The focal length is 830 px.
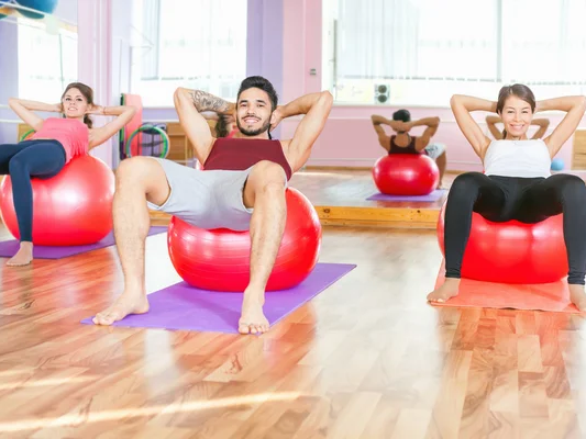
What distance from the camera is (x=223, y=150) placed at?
9.63 feet

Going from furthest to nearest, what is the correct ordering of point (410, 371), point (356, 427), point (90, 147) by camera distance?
point (90, 147), point (410, 371), point (356, 427)

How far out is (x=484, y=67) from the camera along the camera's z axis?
29.8ft

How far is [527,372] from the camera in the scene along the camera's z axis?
2.13 meters

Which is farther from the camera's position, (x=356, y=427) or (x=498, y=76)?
(x=498, y=76)

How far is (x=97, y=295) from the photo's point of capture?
3.11 meters

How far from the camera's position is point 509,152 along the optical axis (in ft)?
10.5

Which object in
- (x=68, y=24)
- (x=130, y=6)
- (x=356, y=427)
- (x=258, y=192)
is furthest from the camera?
(x=130, y=6)

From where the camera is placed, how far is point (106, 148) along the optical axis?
6907 mm

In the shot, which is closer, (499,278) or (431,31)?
(499,278)

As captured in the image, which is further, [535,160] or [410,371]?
[535,160]

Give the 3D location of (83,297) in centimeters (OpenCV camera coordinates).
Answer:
(-77, 29, 306)

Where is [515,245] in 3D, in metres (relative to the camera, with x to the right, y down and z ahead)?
(0.84, 0.10, 3.13)

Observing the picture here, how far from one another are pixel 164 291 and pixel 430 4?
22.6 feet

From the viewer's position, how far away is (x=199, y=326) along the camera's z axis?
8.43 ft

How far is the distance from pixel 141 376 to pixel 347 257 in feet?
7.16

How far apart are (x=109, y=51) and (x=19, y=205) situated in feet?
11.6

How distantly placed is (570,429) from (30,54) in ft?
16.6

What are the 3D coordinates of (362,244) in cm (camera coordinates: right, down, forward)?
(38, 14, 461)

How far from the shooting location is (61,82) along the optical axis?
249 inches

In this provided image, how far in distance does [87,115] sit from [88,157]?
0.31 metres

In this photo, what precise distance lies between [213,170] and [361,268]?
47.3 inches

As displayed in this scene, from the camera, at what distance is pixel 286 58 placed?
957 centimetres
